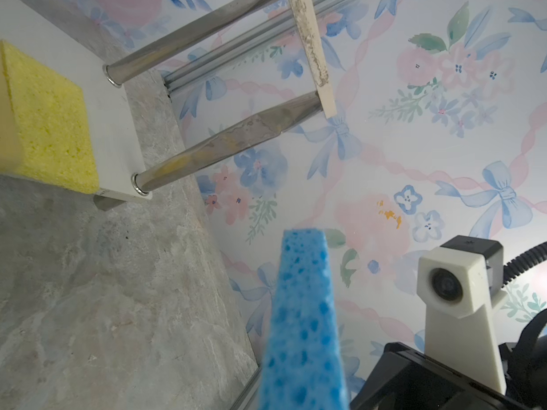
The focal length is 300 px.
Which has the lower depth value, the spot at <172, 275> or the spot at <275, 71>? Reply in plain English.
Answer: The spot at <172, 275> is closest.
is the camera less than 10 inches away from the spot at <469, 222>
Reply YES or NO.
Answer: NO.
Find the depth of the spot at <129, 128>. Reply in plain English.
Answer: 18.5 inches or so.
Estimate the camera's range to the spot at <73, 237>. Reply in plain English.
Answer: The camera is 15.7 inches from the spot at <73, 237>.
